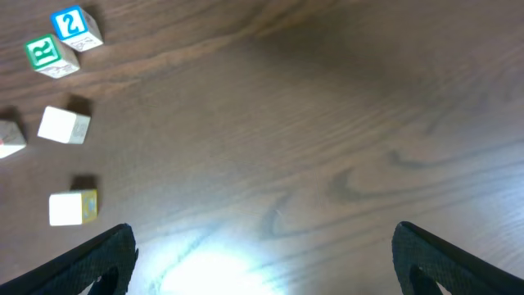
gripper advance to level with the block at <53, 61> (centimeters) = 20.3
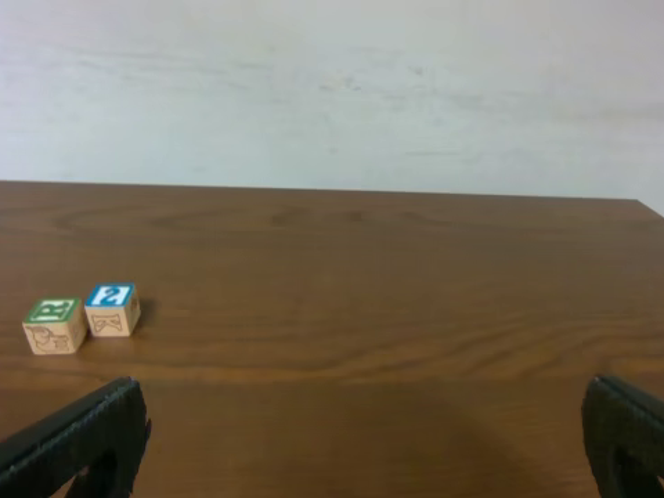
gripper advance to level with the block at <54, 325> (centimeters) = 19.4
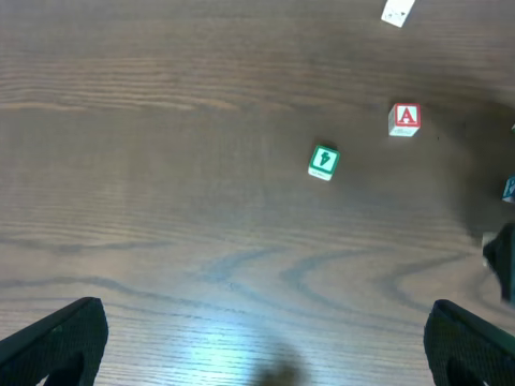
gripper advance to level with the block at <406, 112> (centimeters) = 34.5
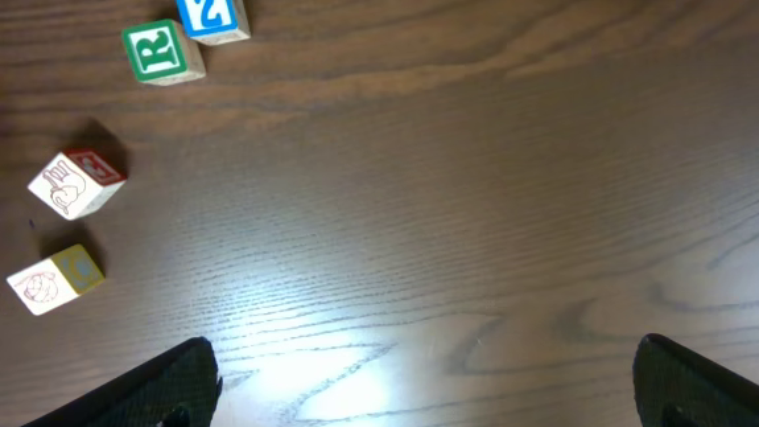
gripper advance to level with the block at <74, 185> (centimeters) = 16.4
